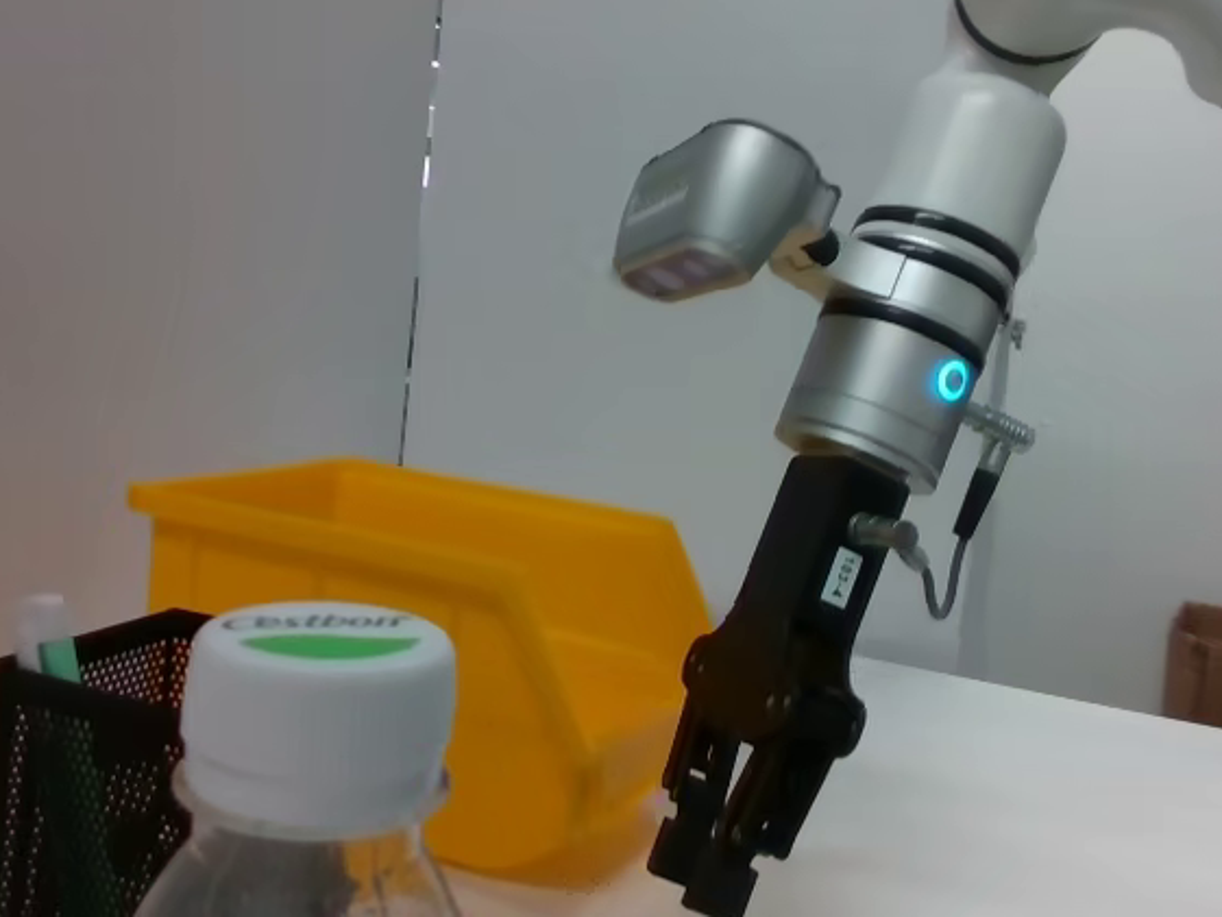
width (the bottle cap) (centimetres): 3.1
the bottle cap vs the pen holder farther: pen holder
